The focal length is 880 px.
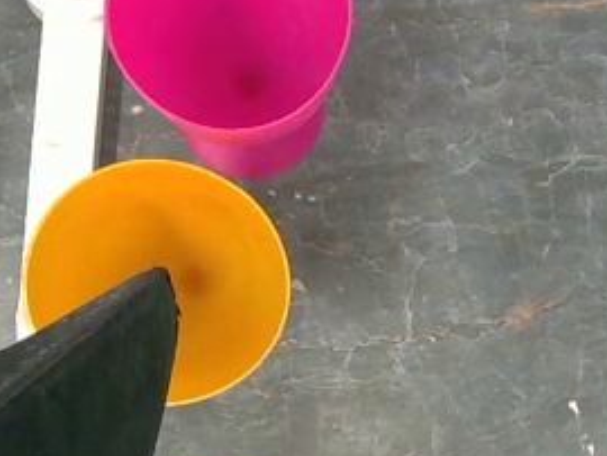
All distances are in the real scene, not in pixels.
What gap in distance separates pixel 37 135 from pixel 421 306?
21.0cm

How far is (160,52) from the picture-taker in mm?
352

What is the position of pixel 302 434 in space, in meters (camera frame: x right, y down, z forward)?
(0.000, 0.106, 0.457)

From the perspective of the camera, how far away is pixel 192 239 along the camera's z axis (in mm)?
359

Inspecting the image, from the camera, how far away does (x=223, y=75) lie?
1.384 feet

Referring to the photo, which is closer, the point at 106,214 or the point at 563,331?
the point at 106,214

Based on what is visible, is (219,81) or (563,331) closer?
(219,81)

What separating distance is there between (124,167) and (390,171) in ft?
0.65

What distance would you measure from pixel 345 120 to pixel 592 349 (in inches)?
7.17

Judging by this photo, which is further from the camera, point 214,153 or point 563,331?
point 563,331

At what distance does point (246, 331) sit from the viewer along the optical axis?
12.56 inches

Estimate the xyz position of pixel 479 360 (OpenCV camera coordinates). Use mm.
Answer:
(94, 70, 461)

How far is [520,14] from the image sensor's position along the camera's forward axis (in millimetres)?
473

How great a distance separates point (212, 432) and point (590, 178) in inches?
9.49

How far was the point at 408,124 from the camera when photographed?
46.8cm

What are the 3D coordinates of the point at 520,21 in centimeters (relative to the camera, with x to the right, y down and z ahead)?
(12.0, -11.5, 47.3)

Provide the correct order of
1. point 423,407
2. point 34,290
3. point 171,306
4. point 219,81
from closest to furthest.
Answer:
point 171,306
point 34,290
point 219,81
point 423,407

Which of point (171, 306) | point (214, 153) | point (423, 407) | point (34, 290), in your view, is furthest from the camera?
point (423, 407)

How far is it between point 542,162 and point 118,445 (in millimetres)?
380

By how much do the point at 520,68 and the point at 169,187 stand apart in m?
0.24

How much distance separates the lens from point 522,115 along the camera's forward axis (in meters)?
0.47

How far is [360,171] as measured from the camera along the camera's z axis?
466 mm

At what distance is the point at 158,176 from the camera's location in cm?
30.6
